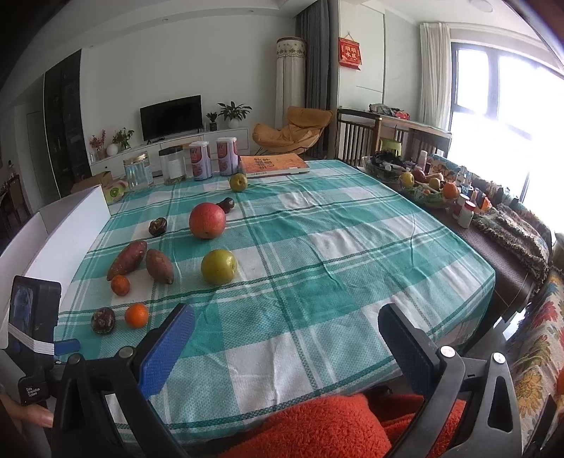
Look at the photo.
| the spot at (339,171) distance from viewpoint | 70.1 cm. |
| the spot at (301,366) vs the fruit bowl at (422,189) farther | The fruit bowl at (422,189). |
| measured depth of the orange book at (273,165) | 65.5 cm. |
